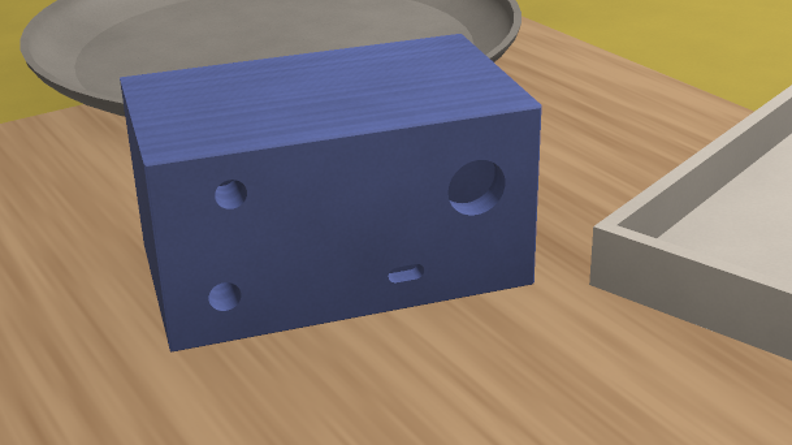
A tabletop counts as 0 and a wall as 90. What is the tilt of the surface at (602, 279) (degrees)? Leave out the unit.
90
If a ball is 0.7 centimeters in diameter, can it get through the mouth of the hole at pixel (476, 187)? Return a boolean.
True
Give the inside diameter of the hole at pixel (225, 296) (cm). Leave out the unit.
0.7
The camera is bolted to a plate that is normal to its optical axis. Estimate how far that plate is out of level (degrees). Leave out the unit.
62
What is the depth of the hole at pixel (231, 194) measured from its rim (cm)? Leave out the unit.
1.2
